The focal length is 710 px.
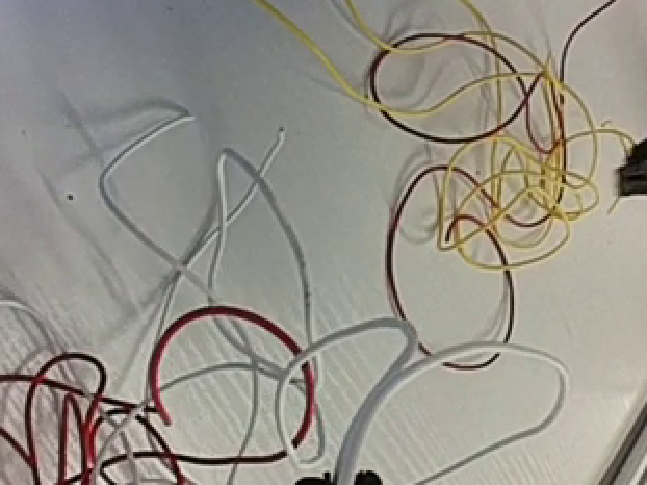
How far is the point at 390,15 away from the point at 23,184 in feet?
0.569

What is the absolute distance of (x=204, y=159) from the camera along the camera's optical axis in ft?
0.788

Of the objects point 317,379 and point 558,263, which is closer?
point 317,379

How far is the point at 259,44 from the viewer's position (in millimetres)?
255

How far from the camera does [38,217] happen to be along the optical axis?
0.671 ft

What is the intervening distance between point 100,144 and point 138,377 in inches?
2.98

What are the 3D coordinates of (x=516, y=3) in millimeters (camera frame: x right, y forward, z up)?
(104, 354, 126)

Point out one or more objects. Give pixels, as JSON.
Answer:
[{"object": "white cable", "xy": [377, 404]}]

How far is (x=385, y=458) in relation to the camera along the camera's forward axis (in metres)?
0.283

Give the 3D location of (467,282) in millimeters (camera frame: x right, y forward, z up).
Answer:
(65, 317, -18)

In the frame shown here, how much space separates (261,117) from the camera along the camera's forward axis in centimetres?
25.4

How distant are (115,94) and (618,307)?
0.314m

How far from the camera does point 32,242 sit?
203 millimetres

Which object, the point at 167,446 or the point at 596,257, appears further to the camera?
the point at 596,257

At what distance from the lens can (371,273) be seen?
282 millimetres

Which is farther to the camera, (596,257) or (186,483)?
(596,257)

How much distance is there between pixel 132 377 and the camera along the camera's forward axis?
8.69 inches

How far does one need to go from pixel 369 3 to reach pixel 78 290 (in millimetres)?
170
